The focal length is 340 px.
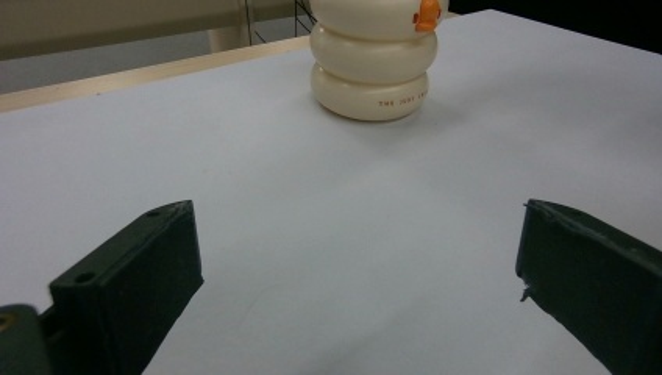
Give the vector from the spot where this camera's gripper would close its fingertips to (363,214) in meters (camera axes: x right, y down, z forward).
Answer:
(0.010, 0.009, 0.093)

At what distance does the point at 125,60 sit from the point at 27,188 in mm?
1841

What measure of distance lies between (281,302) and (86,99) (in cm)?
27.4

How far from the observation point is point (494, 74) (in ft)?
1.226

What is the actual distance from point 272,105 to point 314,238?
15.8 centimetres

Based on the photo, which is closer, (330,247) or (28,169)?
(330,247)

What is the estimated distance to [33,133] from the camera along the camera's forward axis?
0.257 meters

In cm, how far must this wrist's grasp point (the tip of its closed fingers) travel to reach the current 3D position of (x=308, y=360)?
7.3

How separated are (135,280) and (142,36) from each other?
165.5cm

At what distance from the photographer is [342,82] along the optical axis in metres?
0.265

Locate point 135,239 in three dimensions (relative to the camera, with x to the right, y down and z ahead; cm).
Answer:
(-4.0, 1.1, 6.9)

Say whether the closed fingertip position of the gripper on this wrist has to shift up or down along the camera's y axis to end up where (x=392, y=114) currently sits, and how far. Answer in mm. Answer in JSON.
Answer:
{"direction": "up", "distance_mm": 66}

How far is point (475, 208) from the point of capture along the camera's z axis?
0.214m

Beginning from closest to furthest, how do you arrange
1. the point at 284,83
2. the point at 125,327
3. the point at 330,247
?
1. the point at 125,327
2. the point at 330,247
3. the point at 284,83

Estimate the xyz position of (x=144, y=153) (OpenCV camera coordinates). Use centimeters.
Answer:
(-13.4, -2.4, 24.3)

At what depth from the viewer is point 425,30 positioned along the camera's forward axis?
231mm

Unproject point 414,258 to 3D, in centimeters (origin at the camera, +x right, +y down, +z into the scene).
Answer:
(4.5, 3.8, 18.3)

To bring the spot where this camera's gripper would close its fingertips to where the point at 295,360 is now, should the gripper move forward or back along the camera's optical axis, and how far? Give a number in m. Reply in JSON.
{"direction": "forward", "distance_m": 0.028}

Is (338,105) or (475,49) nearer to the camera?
(338,105)

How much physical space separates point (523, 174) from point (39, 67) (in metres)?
2.023

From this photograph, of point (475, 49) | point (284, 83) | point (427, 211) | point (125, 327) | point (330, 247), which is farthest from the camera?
point (475, 49)

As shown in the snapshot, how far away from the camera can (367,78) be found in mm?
254

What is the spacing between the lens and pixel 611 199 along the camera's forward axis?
225 mm

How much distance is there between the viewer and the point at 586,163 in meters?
0.254

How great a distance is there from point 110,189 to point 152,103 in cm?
11.5

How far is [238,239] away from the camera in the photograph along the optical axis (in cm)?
18.8

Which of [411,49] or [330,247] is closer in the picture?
[330,247]
